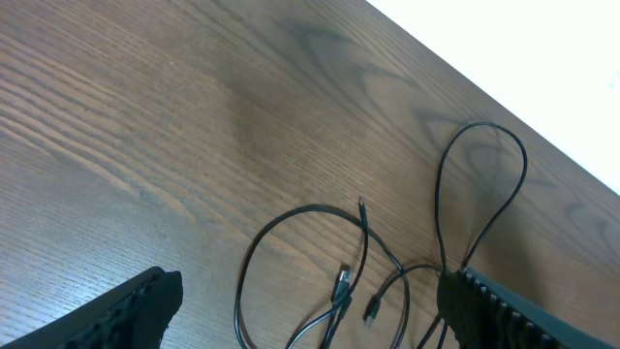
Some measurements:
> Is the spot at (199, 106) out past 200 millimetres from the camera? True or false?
true
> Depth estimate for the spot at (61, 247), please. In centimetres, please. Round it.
28
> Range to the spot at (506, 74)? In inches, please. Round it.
17
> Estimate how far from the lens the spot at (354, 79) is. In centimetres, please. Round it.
40
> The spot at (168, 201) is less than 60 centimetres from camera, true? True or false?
true
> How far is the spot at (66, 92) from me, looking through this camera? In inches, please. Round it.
11
